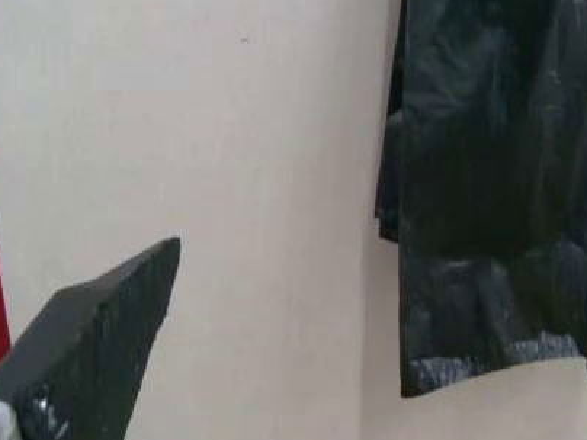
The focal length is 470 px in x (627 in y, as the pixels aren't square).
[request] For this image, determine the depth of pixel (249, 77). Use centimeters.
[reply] 51.3 cm
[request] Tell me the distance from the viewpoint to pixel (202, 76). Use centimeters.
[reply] 51.1 cm
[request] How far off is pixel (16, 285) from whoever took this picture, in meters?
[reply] 0.572 m
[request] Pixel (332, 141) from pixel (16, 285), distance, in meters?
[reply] 0.393 m
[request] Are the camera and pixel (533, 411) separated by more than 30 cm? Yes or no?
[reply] yes
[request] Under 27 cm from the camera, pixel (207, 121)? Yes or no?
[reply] no
